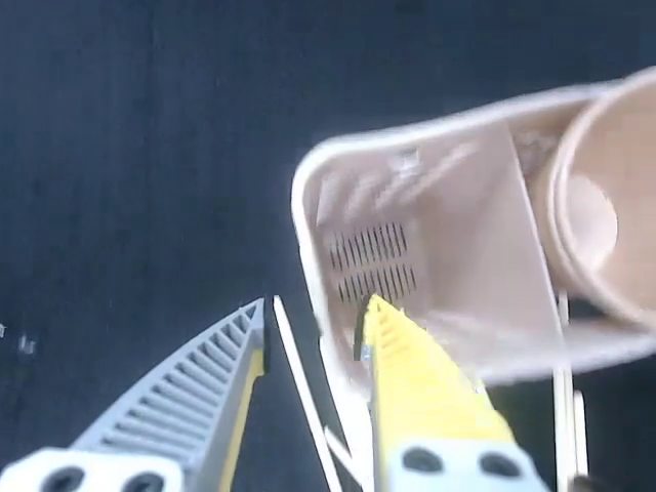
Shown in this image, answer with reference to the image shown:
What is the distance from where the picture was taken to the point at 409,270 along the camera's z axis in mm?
281

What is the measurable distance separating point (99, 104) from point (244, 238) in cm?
12.5

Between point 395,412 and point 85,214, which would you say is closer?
point 395,412

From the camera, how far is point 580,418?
0.275 m

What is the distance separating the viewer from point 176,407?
0.089 metres

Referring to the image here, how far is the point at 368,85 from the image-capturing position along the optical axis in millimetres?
292

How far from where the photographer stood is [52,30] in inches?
11.81

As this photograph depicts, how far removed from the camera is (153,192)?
0.949 feet

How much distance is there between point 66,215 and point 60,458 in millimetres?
251

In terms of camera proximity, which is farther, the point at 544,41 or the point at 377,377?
the point at 544,41

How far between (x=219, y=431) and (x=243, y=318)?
3.9cm

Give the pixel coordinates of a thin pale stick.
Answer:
(294, 373)

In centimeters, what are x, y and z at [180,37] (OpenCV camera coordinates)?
(-8.5, -12.7, 29.7)

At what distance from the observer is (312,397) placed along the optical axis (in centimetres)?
27.7

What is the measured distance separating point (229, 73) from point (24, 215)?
0.508 ft

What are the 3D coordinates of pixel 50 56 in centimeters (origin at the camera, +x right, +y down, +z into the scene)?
(-16.9, -11.6, 29.8)

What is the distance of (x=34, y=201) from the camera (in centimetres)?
29.0
